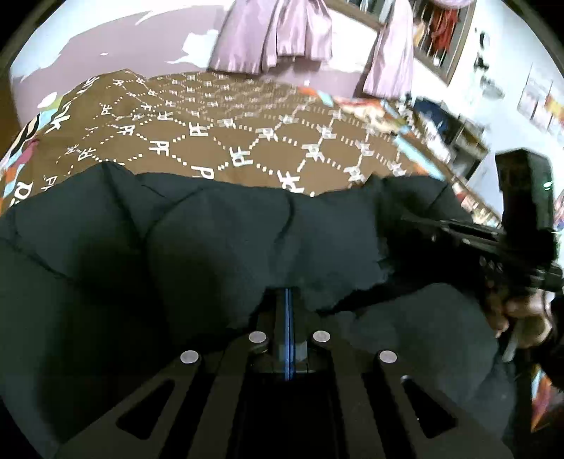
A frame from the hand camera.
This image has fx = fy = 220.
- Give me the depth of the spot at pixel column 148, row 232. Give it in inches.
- 4.0 inches
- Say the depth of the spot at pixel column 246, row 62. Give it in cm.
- 60.4 centimeters
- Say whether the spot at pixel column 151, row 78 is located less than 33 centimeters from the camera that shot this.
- no
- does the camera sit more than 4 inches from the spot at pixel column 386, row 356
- no
